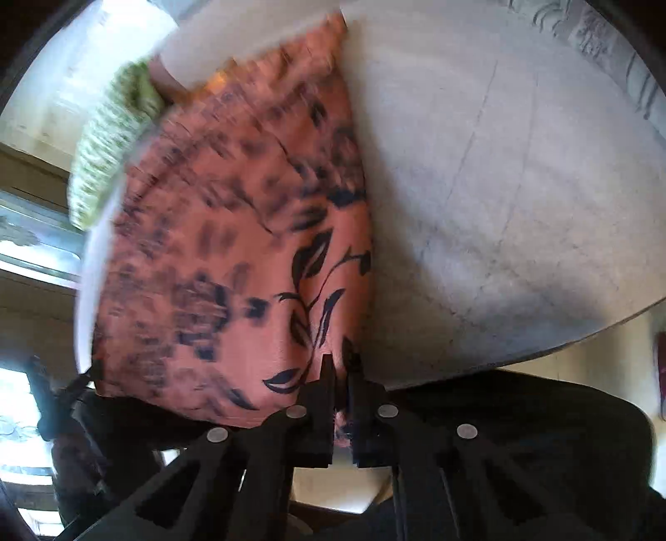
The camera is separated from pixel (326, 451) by 65 millimetres.
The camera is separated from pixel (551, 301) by 93 millimetres.
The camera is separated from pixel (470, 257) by 114 millimetres.
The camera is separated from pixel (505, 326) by 106 millimetres.
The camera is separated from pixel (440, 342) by 121 millimetres.
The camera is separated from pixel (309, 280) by 139 millimetres.
